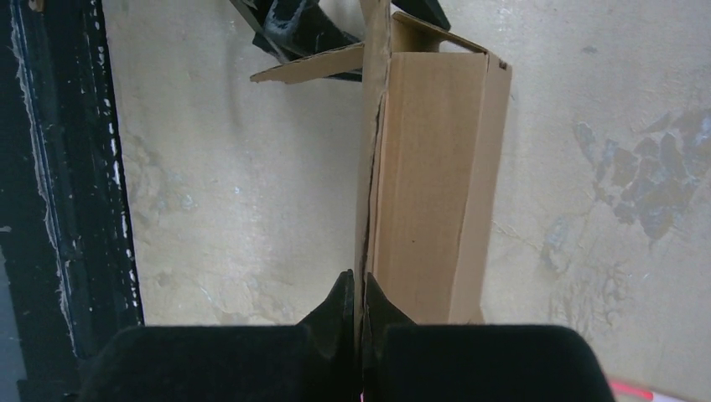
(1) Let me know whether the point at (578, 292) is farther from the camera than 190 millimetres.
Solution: yes
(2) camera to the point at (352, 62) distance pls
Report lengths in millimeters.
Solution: about 185 millimetres
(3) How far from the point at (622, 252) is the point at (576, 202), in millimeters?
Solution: about 58 millimetres
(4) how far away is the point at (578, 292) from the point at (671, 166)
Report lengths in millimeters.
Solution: about 121 millimetres
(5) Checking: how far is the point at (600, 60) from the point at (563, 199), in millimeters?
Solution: about 106 millimetres
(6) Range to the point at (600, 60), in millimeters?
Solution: about 267 millimetres
